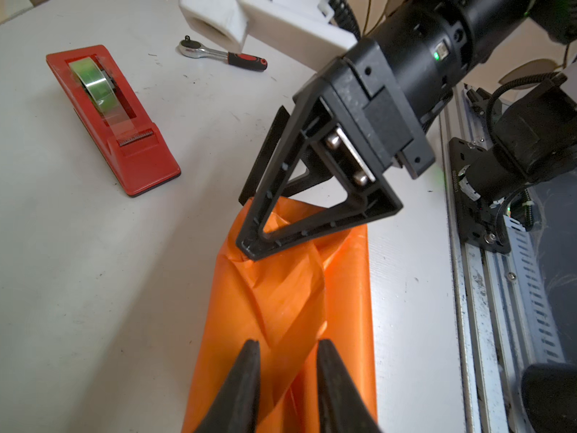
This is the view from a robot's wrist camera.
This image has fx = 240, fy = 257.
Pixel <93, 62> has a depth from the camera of 23.8 cm.
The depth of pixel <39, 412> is 17.8 cm.
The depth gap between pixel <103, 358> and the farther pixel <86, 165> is 7.7 cm.
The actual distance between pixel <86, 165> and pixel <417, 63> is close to 33.6 cm.
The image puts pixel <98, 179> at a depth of 27.2 cm.
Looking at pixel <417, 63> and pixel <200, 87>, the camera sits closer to pixel <417, 63>.
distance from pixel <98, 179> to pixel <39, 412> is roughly 20.1 cm
